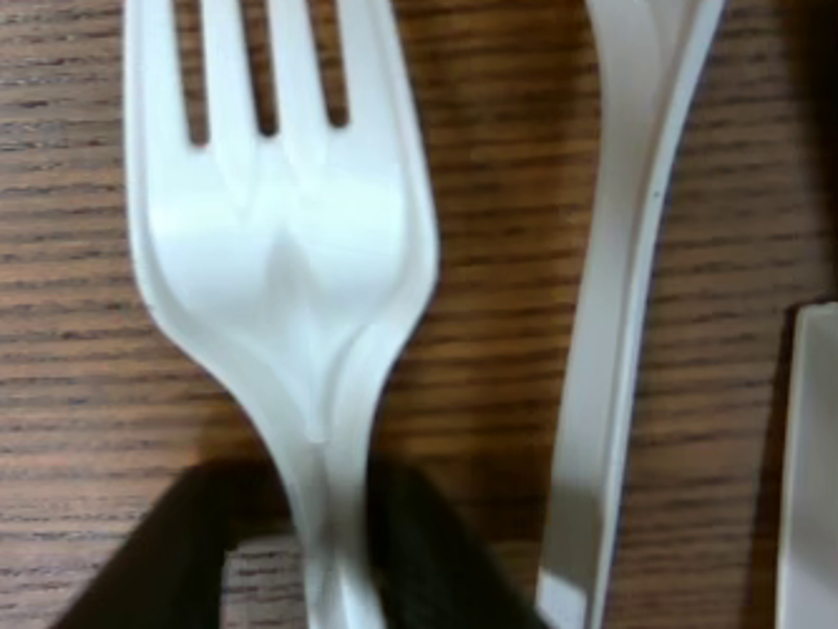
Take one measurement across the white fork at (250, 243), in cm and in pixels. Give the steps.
Actual size: about 3.3 cm
Opposite edges: (134, 256), (435, 224)
Apparent size = sqrt((435 - 134)^2 + (256 - 224)^2) = 303 px
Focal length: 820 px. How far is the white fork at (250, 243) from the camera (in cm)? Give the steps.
Distance from the camera = focal length * actual size / apparent size = 820 * 3.3 / 303 = 8.9 cm
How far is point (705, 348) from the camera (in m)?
0.093
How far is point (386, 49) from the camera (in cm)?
8.4
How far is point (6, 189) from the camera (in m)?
0.091
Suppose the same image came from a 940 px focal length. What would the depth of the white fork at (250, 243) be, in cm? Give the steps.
Distance from the camera = focal length * actual size / apparent size = 940 * 3.3 / 303 = 10.2 cm
